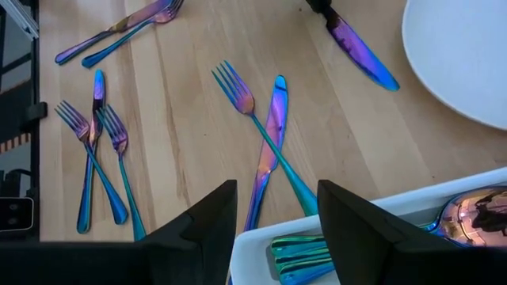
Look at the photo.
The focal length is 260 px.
Q: I need to know whether the knife at (360, 54) is less than 10 cm from the hand's fingertips. Return a boolean.
A: false
Q: I need to know whether the fork at (108, 117) is less than 20 cm from the hand's fingertips. Return a boolean.
A: false
